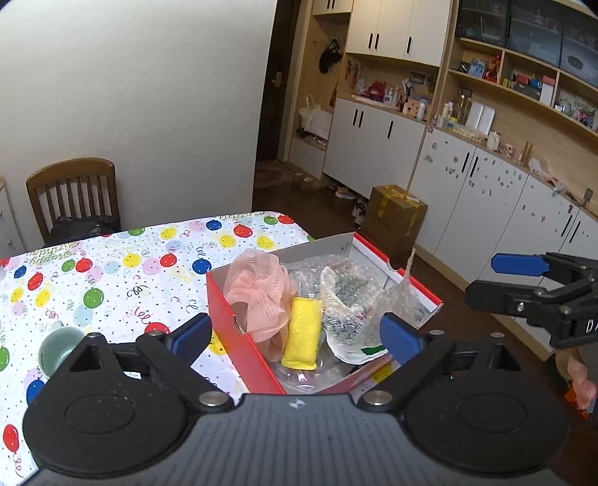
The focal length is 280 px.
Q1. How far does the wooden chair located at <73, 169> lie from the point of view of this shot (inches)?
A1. 33.3

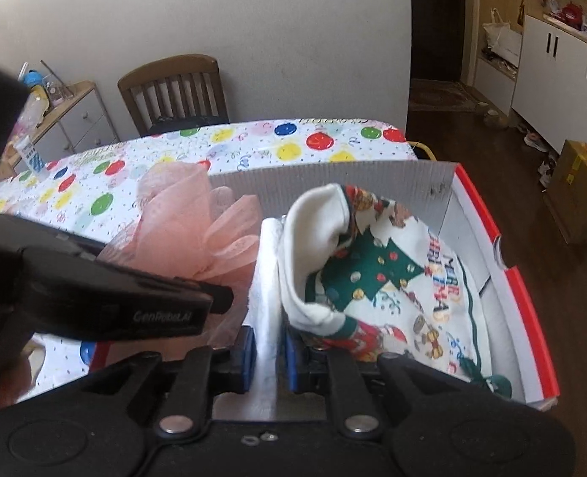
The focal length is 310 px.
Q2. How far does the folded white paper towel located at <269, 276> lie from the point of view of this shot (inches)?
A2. 5.5

